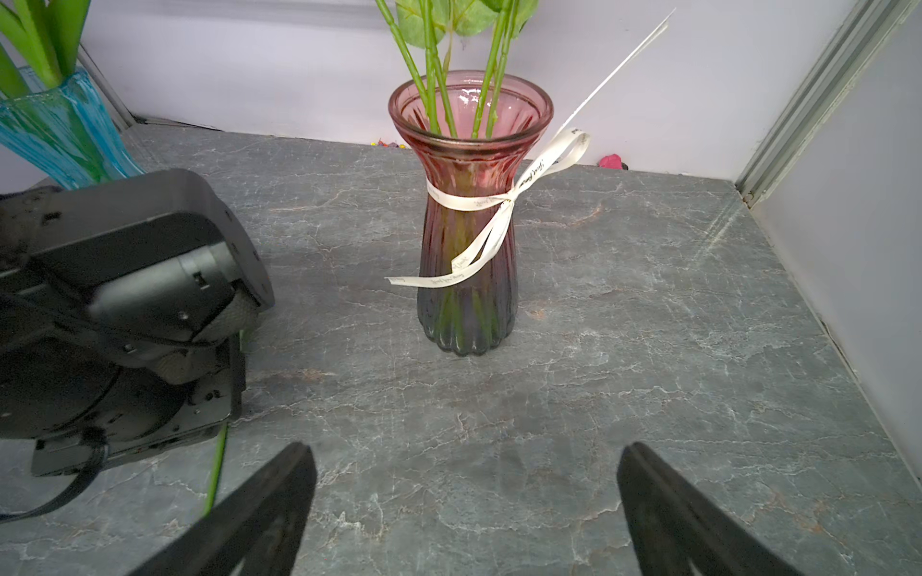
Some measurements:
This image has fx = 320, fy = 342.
To land the fingertips on the cream ribbon, translate the gripper 5.9 cm right, 6.3 cm up and 15.8 cm forward.
Moving straight along its axis, the tool tip reaches the level of the pink vase after 18.0 cm.
